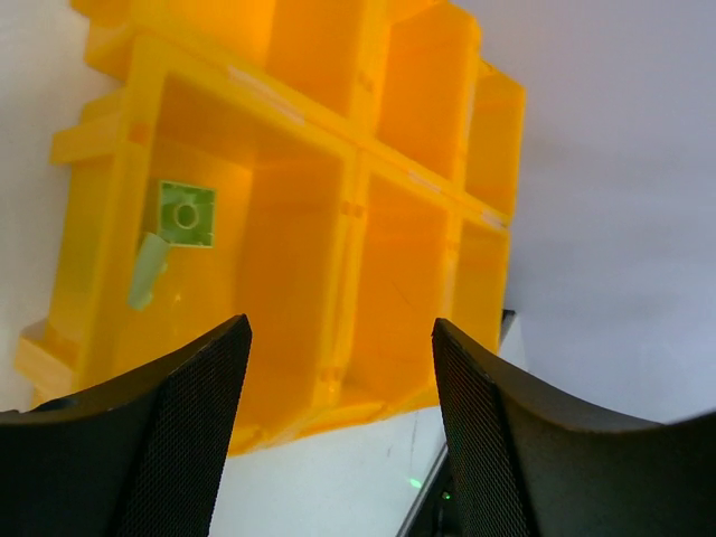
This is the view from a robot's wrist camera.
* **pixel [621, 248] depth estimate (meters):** 0.49
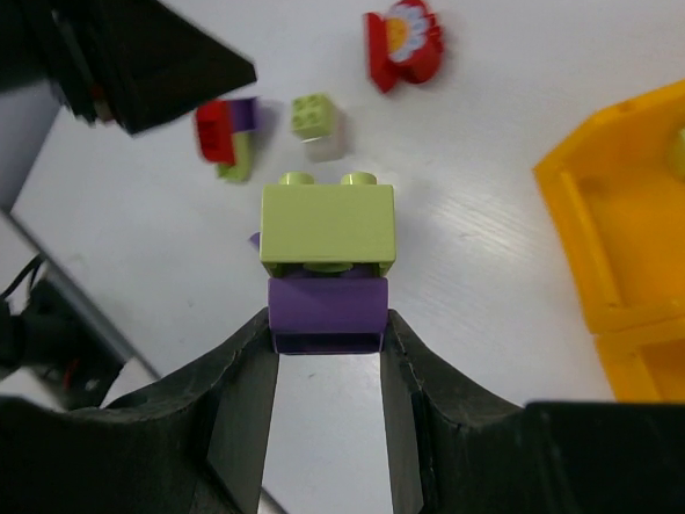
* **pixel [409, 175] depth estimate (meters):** 0.39
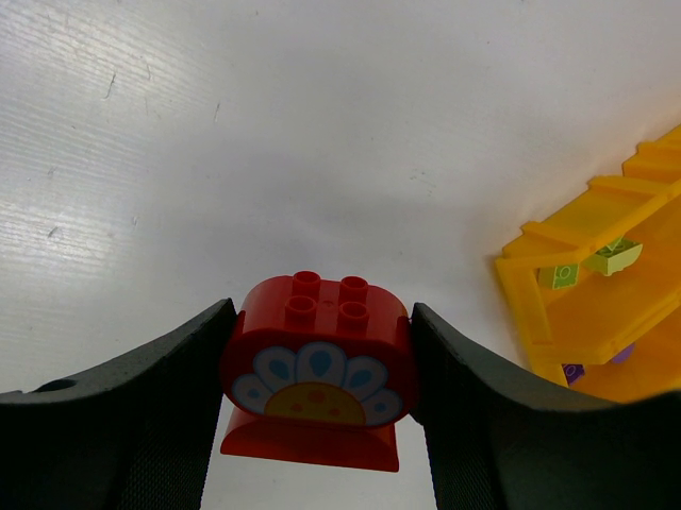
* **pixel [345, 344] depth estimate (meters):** 0.11
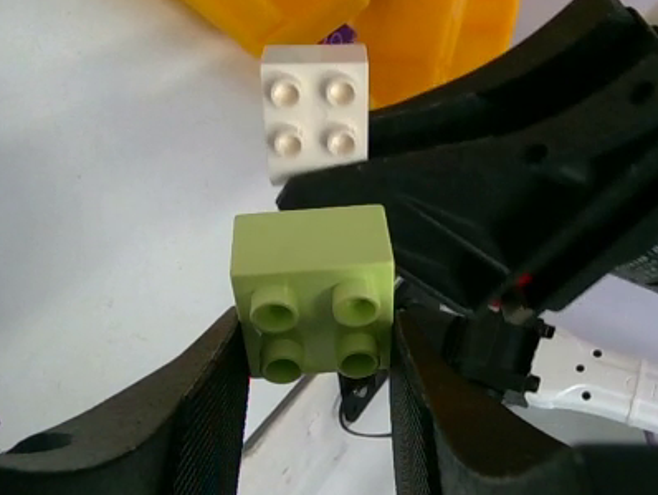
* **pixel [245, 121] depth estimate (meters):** 0.41
